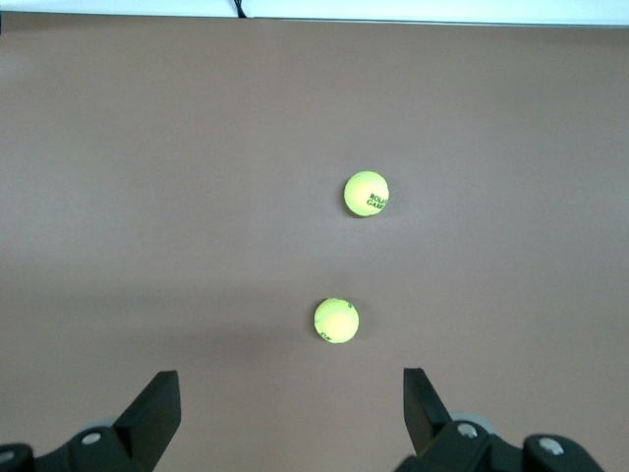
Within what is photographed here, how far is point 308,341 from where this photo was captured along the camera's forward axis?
24.23 inches

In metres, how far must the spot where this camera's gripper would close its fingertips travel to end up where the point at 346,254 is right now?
0.46

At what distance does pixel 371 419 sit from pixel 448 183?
40.5 cm

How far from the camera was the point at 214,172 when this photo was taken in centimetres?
61.3

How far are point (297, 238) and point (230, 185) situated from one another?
138mm

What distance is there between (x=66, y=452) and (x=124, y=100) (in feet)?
2.07

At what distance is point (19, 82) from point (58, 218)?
0.23 m

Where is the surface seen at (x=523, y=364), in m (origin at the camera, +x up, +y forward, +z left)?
(-0.209, 0.621, -0.340)

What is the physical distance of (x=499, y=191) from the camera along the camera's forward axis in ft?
2.04

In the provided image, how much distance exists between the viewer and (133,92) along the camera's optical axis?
611mm

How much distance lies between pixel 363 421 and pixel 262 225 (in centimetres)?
35.8

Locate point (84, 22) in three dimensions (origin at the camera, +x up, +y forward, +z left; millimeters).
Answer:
(349, 610, 377)

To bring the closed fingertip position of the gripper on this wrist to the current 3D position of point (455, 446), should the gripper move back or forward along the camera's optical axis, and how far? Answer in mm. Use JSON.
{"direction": "back", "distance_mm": 66}

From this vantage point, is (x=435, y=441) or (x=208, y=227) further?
(x=208, y=227)

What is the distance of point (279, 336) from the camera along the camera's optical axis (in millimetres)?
615

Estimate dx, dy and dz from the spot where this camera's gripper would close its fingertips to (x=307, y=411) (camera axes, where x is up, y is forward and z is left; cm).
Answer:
(-22.3, 45.1, 0.5)

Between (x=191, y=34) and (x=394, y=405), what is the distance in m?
0.69

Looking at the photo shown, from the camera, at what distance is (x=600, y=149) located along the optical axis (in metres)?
0.62

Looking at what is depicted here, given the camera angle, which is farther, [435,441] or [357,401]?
[357,401]

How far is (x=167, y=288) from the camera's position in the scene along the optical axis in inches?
24.06

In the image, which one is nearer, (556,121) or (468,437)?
(468,437)

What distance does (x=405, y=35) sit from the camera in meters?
0.62

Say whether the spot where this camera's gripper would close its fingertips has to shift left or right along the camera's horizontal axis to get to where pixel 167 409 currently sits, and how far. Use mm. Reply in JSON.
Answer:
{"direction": "left", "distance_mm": 44}

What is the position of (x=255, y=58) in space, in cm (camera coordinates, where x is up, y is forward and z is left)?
(29.1, 61.5, 10.0)

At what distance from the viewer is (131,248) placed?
610 mm
